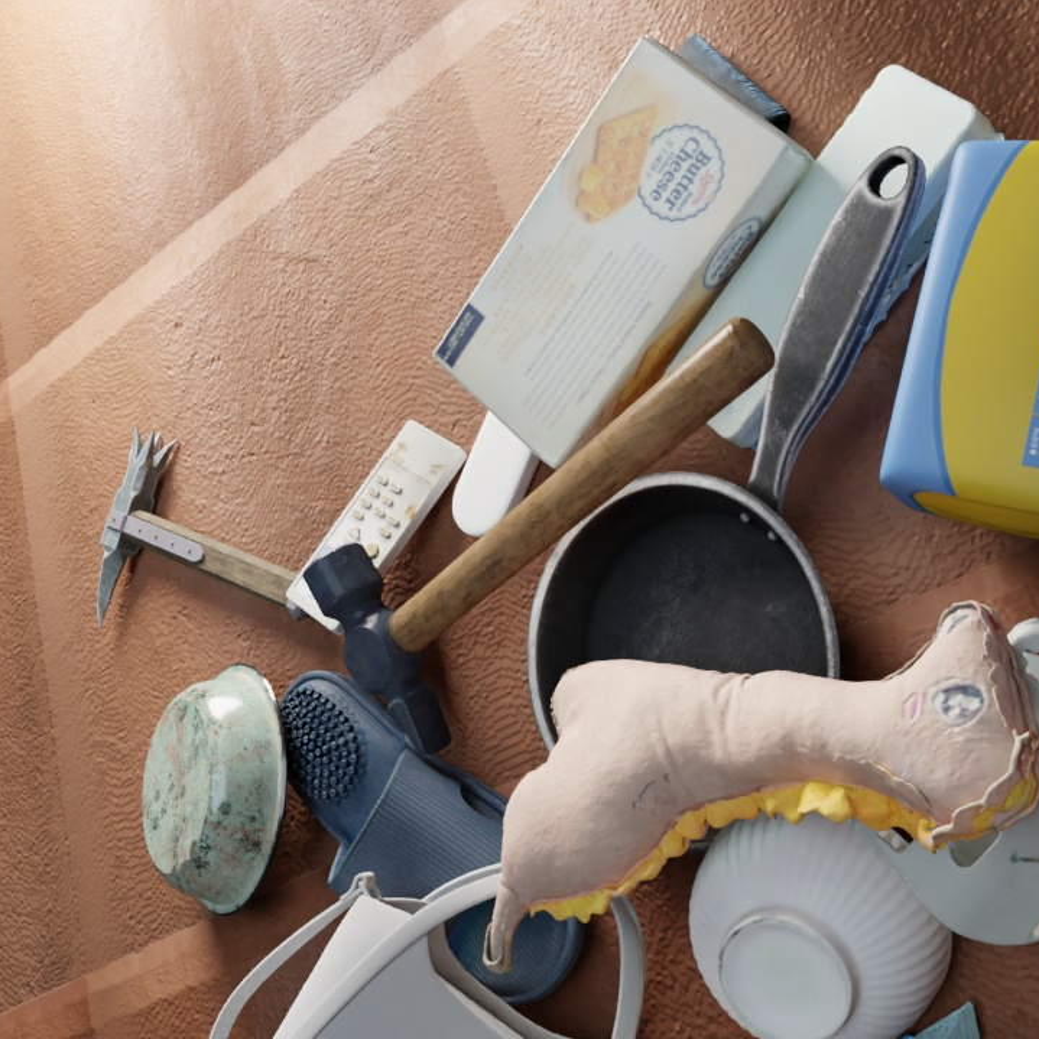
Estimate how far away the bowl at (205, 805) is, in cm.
83.5
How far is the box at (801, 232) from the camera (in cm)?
67.3
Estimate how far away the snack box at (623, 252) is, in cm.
71.2
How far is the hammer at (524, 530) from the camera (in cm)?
68.4
